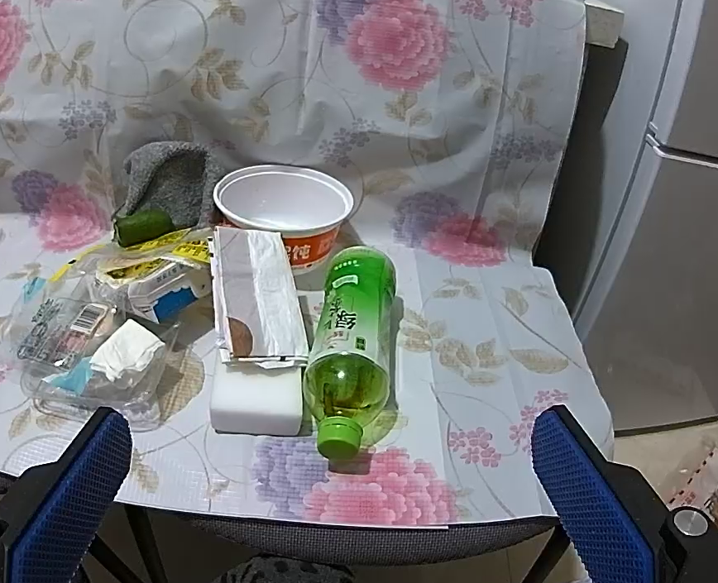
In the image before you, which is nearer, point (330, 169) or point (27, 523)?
point (27, 523)

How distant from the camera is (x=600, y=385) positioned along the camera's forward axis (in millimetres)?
800

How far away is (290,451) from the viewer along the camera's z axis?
0.373 meters

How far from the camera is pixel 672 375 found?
31.41 inches

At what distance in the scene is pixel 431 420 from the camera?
0.402 m

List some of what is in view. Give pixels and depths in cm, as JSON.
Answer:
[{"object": "floral cloth", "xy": [457, 338], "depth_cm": 47.7}, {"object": "white paper bowl", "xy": [283, 206], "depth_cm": 56.7}, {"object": "green bottle", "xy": [353, 346], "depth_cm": 37.7}, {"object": "white block", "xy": [258, 408], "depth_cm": 36.6}, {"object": "grey cloth", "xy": [171, 181], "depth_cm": 51.1}, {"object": "silver wrapper", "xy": [260, 301], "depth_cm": 40.6}]

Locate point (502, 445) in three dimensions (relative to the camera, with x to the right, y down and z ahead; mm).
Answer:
(114, 122, 381)

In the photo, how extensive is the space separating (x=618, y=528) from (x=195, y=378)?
0.386m

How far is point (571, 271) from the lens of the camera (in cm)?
76.8

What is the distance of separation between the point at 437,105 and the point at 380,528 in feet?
1.376

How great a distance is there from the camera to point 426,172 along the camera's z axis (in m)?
0.567

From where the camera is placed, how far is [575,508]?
0.089m

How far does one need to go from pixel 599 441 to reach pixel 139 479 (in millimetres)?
368

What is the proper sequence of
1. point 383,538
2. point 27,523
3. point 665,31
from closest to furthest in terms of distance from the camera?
point 27,523 < point 383,538 < point 665,31

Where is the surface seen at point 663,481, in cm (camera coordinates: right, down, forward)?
(60.9, 38.0, 83.2)

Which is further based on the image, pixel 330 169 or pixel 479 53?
pixel 330 169

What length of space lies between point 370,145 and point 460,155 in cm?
10.1

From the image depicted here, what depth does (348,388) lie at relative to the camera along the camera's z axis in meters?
0.378
